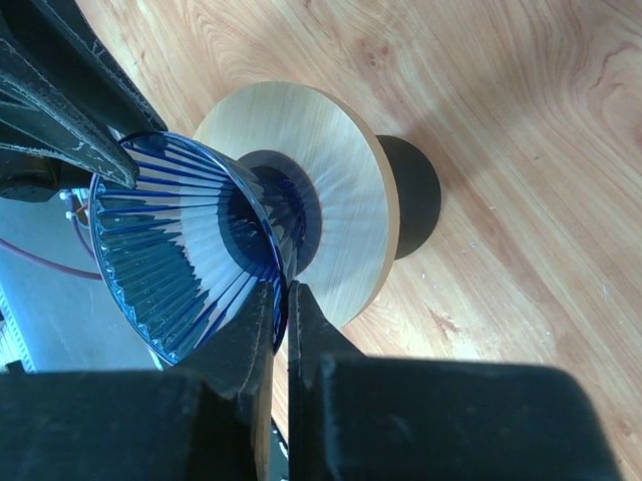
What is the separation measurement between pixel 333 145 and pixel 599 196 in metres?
0.171

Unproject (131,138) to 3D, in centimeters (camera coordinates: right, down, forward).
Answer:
(-6.7, -3.6, 14.7)

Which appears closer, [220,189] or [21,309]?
[220,189]

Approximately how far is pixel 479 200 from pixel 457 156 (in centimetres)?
3.2

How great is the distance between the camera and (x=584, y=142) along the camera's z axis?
9.96 inches

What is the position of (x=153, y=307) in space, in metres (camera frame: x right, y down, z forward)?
(-0.074, 0.029, 0.184)

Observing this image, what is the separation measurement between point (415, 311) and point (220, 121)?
19.9 centimetres

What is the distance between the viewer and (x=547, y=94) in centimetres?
25.9

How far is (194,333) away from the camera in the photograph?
0.184m

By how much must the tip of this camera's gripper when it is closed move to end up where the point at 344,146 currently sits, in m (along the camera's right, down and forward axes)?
(0.029, -0.054, 0.021)

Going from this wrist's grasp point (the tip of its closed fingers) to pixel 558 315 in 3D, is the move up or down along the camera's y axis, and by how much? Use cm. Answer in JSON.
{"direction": "down", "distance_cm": 2.8}

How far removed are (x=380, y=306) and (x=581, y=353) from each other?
0.422ft

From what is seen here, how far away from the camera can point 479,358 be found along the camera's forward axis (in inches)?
12.03

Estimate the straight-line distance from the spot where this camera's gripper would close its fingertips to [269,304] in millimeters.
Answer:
33

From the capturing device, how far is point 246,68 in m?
0.368

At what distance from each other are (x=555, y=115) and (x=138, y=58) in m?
0.394

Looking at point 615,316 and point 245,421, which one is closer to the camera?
point 245,421

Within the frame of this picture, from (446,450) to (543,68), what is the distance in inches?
10.99

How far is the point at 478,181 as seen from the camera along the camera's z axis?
0.285 metres

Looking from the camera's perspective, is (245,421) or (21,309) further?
(21,309)

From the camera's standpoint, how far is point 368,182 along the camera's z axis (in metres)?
0.166

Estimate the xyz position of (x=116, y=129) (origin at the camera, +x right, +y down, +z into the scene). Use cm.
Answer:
(-7.4, -4.0, 14.9)

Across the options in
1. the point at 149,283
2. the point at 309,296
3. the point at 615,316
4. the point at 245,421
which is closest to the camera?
the point at 245,421

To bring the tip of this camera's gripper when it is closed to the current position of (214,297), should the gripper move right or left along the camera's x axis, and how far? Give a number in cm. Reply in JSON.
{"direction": "left", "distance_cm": 3.0}

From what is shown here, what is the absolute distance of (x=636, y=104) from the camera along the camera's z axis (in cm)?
23.9

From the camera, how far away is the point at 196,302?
0.635 ft

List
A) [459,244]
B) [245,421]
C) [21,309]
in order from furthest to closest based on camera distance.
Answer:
[21,309] → [459,244] → [245,421]
